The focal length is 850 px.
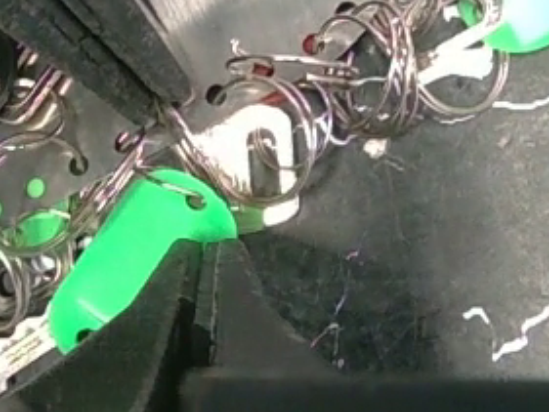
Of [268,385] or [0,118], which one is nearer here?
[268,385]

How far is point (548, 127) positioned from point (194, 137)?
6.5cm

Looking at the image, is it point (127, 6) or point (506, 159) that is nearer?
point (127, 6)

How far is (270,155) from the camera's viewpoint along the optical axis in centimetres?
16.1

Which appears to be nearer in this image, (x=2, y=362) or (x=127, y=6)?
(x=127, y=6)

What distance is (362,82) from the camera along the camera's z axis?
15.8cm

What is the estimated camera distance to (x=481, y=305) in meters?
0.155

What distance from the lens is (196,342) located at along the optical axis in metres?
0.099

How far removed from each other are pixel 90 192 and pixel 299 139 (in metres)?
0.041

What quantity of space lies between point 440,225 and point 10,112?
0.281 feet

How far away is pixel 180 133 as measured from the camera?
0.528 ft

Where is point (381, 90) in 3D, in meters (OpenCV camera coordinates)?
(0.020, -0.022, 0.158)

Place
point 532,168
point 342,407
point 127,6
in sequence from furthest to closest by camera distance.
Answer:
point 532,168 → point 127,6 → point 342,407

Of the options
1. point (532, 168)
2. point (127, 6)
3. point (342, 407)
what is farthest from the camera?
point (532, 168)

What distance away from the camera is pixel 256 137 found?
0.527ft

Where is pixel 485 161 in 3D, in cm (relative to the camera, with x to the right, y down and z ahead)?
(3.8, -0.8, 15.4)

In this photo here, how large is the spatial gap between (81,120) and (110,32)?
33 millimetres

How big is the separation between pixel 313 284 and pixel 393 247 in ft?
0.054

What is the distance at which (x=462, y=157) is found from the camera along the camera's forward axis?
0.155 metres

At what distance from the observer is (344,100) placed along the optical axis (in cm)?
15.9

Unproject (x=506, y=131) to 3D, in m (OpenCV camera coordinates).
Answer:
(0.042, -0.014, 0.154)

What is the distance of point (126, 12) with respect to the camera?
0.435 ft
